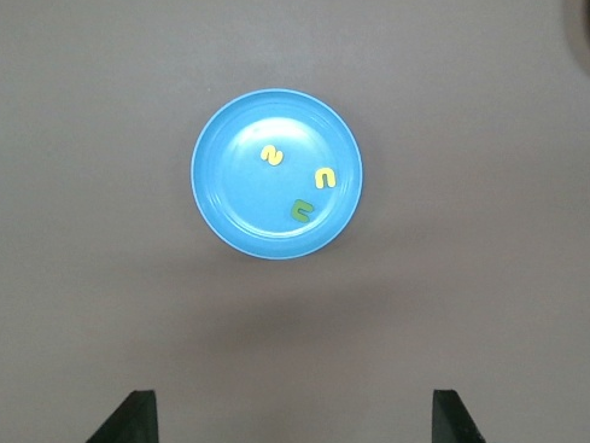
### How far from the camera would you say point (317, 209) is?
It's roughly 0.568 m from the lens.

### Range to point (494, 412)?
0.627 m or so.

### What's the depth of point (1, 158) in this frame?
About 0.558 m from the camera.

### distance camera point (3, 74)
About 0.543 m from the camera.

